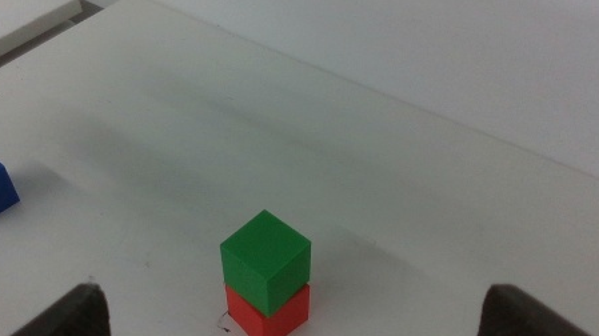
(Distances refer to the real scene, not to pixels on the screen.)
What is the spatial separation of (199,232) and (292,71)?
29.1cm

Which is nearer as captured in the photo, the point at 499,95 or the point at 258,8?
the point at 499,95

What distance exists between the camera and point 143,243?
22.76 inches

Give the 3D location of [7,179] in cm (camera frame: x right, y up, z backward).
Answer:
(-28.8, -1.1, -57.6)

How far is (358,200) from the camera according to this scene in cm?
63.8

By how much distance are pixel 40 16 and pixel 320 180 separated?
51.0cm

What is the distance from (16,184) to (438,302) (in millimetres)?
443

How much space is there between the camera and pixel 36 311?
51.4 centimetres

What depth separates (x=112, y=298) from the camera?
1.741ft

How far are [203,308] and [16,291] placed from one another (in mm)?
171

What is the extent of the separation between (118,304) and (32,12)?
543mm

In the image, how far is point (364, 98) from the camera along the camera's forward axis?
2.480 ft

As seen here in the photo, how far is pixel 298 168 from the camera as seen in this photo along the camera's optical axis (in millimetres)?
667

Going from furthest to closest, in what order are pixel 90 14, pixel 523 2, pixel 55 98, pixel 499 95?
pixel 90 14, pixel 55 98, pixel 499 95, pixel 523 2

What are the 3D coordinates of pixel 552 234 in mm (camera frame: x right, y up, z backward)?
(250, -66, -622)

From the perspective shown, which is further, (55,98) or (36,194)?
(55,98)

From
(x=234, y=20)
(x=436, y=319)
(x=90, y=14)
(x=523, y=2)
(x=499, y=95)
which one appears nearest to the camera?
(x=436, y=319)

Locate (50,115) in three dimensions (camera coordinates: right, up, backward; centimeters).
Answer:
(-30.0, 6.4, -70.6)

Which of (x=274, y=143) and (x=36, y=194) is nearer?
(x=36, y=194)

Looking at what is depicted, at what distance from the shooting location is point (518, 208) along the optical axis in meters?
0.64

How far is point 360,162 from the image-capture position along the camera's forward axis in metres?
0.68

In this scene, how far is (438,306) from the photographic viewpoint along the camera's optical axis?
552 mm

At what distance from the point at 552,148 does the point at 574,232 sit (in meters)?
0.10
